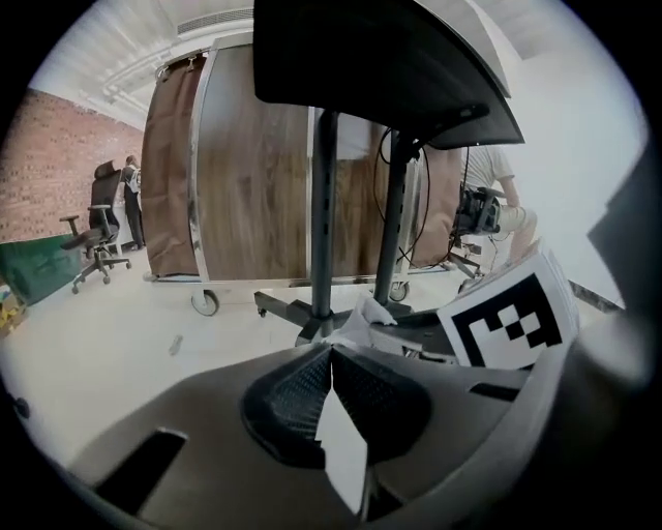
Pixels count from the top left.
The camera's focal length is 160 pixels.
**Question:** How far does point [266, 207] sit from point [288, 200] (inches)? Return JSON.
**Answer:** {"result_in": 3}

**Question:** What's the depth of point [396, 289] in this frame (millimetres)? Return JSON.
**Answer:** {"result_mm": 684}

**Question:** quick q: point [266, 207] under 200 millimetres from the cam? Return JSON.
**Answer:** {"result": false}

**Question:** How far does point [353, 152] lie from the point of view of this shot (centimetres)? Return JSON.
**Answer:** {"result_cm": 42}

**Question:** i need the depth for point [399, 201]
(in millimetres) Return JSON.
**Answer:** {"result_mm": 375}

